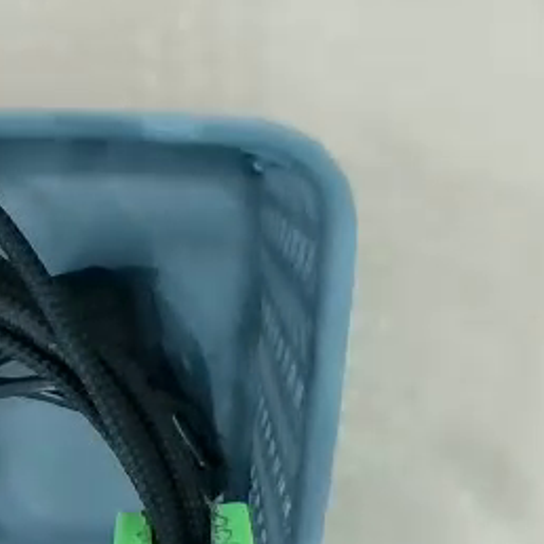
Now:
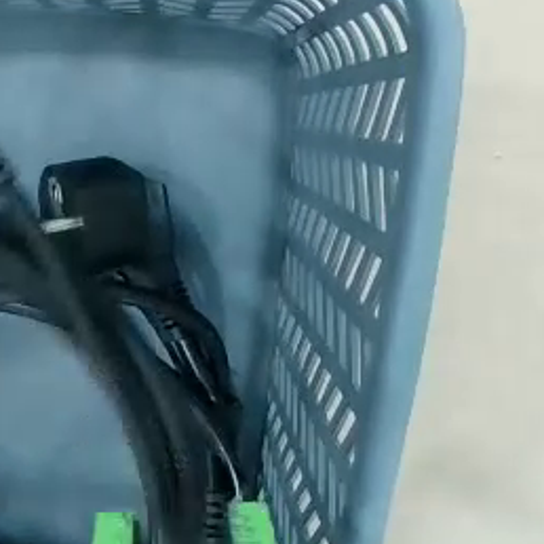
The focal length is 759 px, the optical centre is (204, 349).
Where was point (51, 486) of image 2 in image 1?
[69, 534]
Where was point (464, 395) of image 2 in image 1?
[428, 451]
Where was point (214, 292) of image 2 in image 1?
[201, 374]
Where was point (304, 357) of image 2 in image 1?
[269, 438]
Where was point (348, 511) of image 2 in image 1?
out of view
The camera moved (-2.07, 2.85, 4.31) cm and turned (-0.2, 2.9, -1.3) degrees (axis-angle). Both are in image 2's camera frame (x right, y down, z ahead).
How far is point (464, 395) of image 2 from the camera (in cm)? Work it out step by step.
Match in image 1: (428, 451)
Lens distortion: too large to triangulate
Depth by eye ~ 29.1 cm
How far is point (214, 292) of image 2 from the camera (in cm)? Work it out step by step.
Match in image 1: (201, 374)
Lens distortion: small
With the camera's turn undone = (201, 374) rotated by (0.2, -2.9, 1.3) degrees = (162, 371)
Disparity in y = 371 - 292 = 79 px
Pixels from centre = 371 - 349 = 22 px
Depth = (focal length * move down - pixels from centre * move ahead) / disparity = (759 * 2.85 - 22 * 4.31) / 79 = (2163.15 - 94.82) / 79 = 2068.33 / 79 = 26.2 cm
